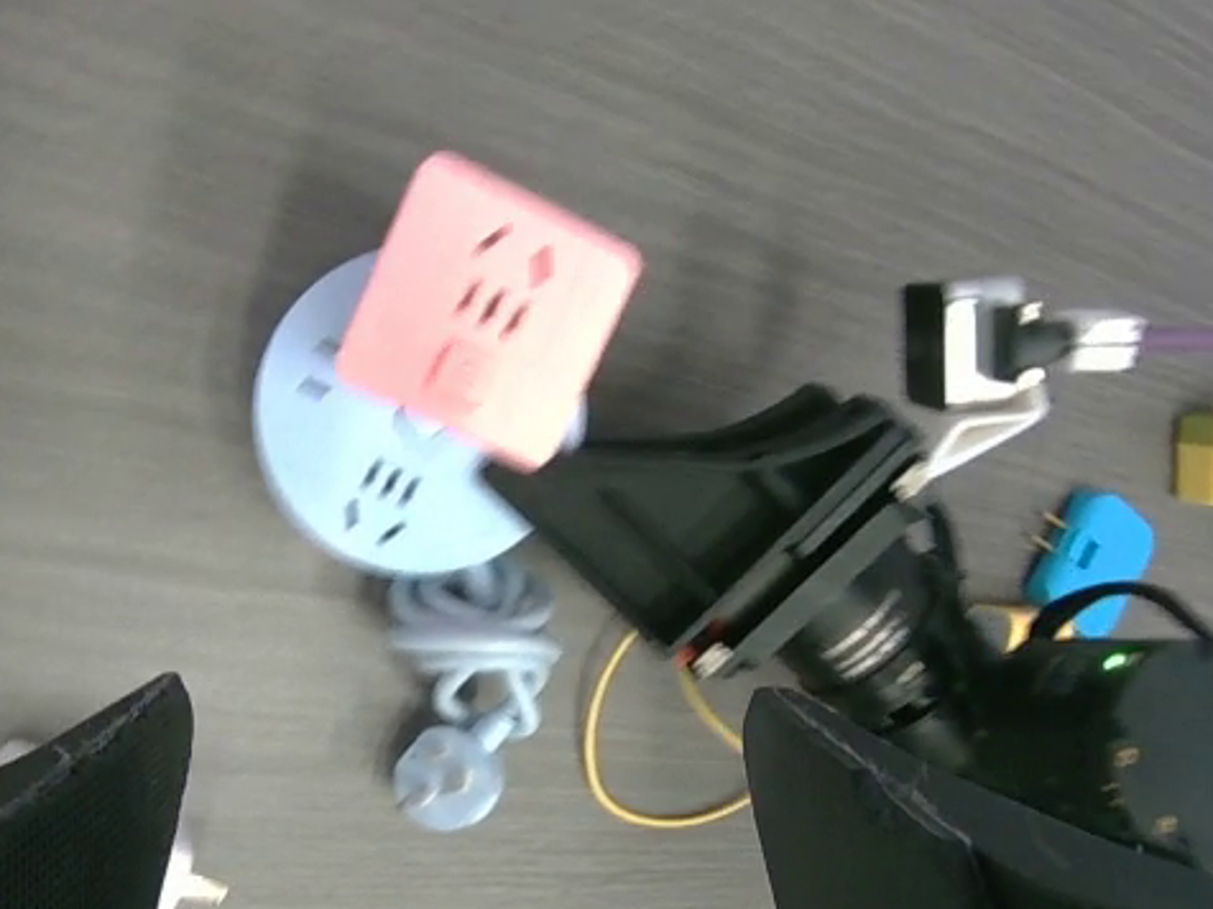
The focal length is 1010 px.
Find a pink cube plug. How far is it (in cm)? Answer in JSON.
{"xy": [486, 340], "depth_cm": 24.1}
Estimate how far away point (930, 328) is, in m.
0.312
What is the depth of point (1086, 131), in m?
0.445
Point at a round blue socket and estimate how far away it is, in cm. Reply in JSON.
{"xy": [351, 453], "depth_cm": 30.0}
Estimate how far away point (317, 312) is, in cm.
29.7
